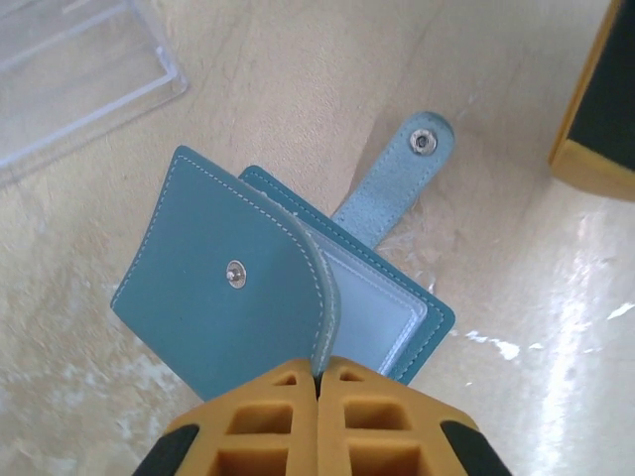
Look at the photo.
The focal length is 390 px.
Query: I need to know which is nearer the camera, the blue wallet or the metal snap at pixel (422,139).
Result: The blue wallet
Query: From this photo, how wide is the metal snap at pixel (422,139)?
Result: 1.1 cm
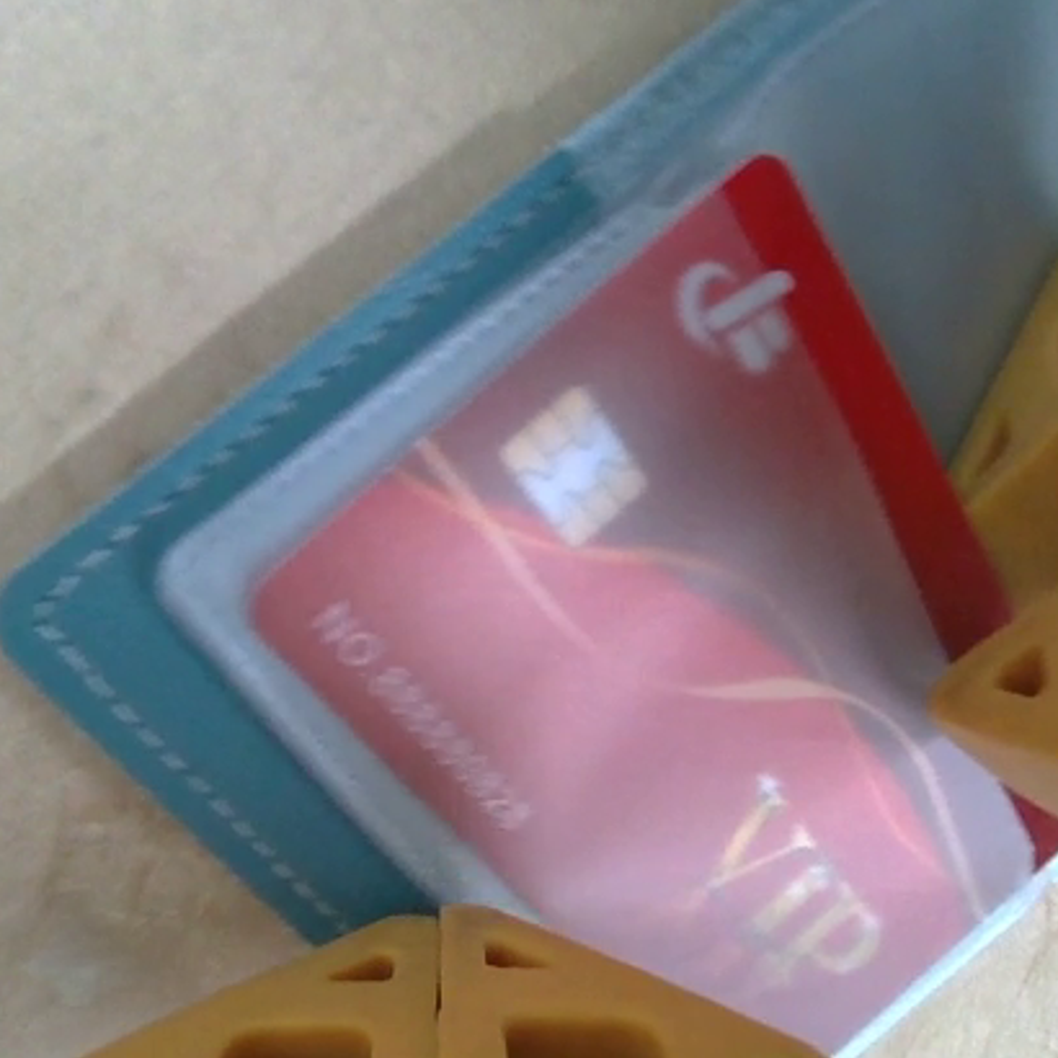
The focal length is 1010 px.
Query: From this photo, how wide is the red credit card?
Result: 5.4 cm
